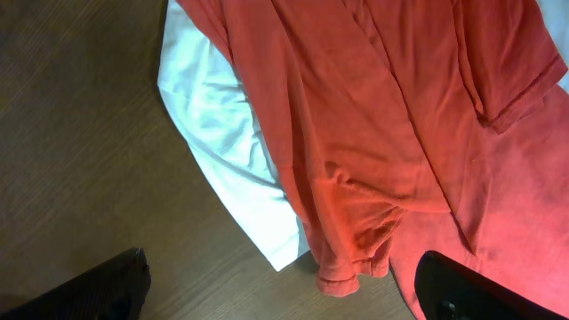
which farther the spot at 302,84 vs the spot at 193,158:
spot at 193,158
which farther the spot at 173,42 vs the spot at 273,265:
spot at 273,265
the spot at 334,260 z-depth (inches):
10.4
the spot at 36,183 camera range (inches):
11.5
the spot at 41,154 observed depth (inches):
11.2
